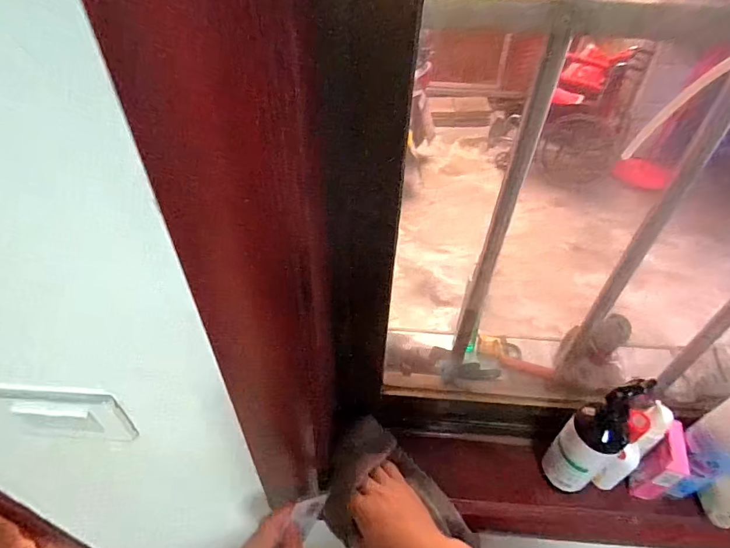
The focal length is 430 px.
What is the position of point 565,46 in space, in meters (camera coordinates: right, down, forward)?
(0.143, -0.162, 0.306)

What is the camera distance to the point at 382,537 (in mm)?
460

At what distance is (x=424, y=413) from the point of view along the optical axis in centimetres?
64.4

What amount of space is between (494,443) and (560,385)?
0.402ft

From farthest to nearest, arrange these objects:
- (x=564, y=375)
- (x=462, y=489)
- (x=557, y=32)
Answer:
(x=462, y=489)
(x=564, y=375)
(x=557, y=32)

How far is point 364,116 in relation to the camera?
11.12 inches

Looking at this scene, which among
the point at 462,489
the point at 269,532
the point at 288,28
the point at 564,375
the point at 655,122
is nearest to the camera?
the point at 288,28

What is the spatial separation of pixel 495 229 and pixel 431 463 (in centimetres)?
38.8

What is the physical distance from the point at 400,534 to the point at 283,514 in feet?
0.431

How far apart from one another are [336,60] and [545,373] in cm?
50.0

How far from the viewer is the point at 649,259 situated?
2377 millimetres

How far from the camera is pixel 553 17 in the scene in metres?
0.296

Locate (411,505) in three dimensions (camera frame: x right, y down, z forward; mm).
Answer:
(53, 263, 491)

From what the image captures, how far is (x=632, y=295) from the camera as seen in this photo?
99.78 inches

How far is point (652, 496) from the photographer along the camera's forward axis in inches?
20.93

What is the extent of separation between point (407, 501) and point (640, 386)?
275 mm

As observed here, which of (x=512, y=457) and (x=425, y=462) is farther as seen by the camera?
(x=425, y=462)

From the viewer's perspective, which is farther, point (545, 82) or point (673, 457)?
point (673, 457)

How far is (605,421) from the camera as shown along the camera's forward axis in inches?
18.20

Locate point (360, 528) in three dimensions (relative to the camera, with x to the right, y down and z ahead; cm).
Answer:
(-0.5, 27.7, 47.0)

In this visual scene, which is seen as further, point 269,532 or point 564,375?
point 564,375

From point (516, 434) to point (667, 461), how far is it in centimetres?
16.4

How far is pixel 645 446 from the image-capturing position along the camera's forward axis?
0.503m
